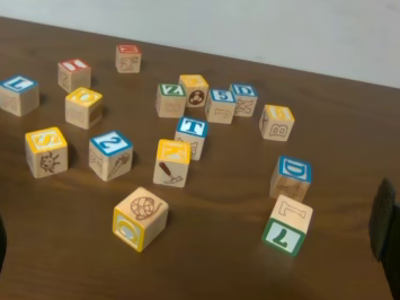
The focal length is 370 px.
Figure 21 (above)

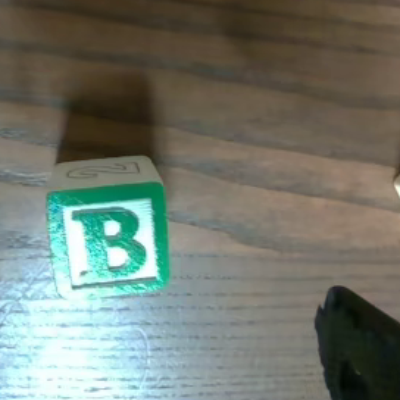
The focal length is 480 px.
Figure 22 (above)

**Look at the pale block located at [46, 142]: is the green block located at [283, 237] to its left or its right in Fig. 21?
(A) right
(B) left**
(A) right

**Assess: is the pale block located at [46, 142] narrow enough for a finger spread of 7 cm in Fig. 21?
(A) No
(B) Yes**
(B) Yes

